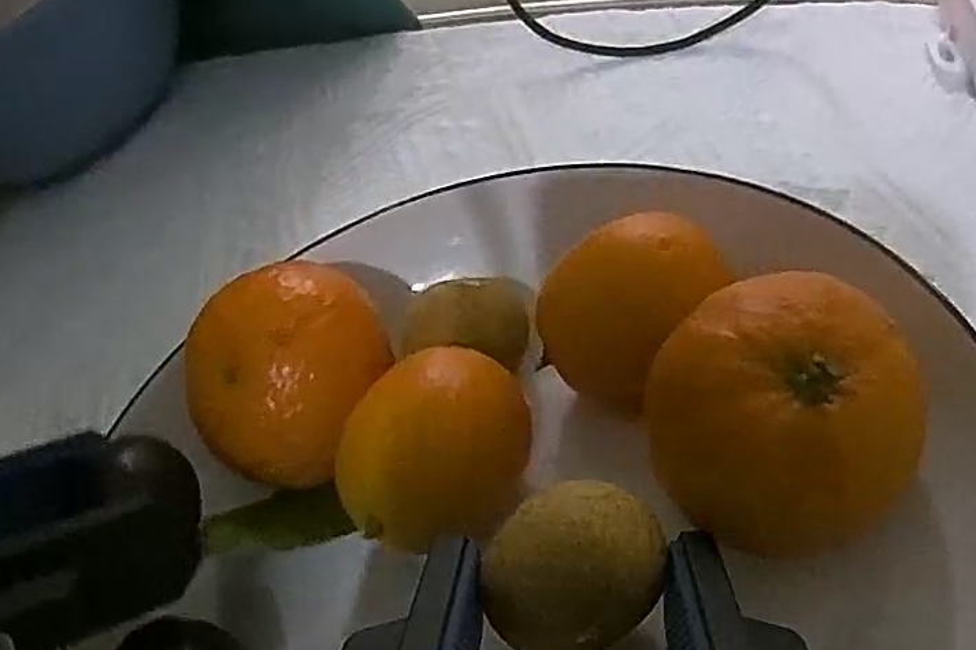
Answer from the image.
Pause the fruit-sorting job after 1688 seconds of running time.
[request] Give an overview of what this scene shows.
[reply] A gripper is positioned around a small brownish round fruit over a pale plate with a dark rim. Several orange fruits, another small brownish fruit and a green leaf-like piece are also on the plate. The plate rests on a whitish surface, with a blue-grey rounded object and a dark cable in the background.
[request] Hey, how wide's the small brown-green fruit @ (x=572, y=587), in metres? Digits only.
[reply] 0.028
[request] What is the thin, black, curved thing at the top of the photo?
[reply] A cable or cord
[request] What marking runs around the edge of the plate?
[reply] A thin dark line runs around its rim.
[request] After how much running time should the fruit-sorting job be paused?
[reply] 1688 seconds
